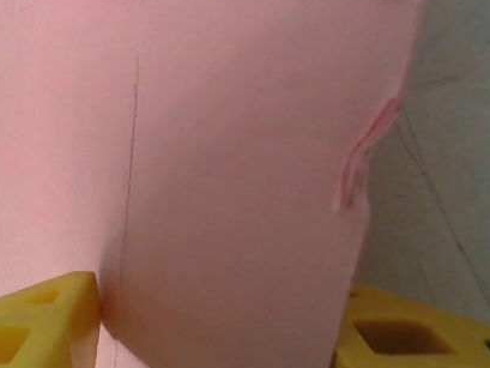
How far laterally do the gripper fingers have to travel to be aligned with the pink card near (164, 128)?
0.4 centimeters left
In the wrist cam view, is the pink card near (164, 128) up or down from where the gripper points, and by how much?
3.8 centimeters up
